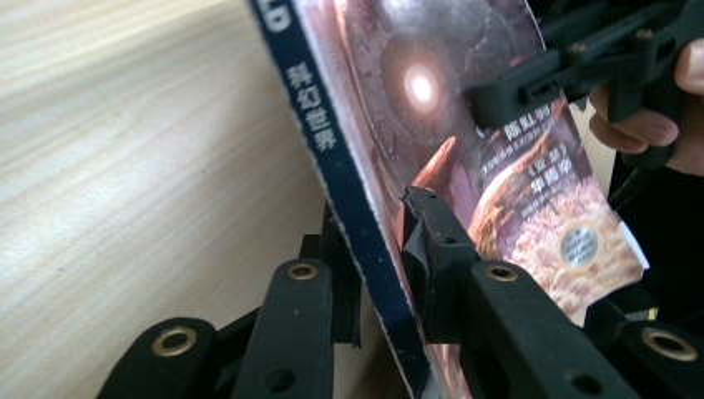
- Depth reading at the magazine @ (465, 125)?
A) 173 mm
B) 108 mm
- A) 173 mm
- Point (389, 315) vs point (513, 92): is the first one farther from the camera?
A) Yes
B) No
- B) No
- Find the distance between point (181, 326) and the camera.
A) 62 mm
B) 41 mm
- A) 62 mm
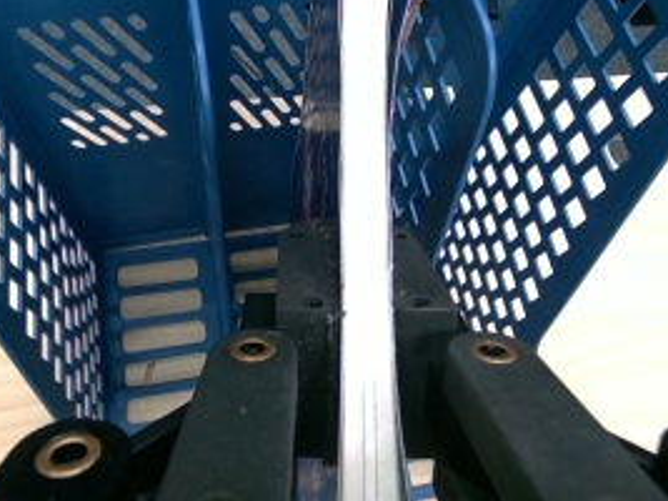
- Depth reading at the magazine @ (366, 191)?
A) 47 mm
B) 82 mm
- B) 82 mm
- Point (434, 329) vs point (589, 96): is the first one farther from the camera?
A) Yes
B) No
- B) No
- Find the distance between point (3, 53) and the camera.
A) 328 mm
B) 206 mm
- B) 206 mm
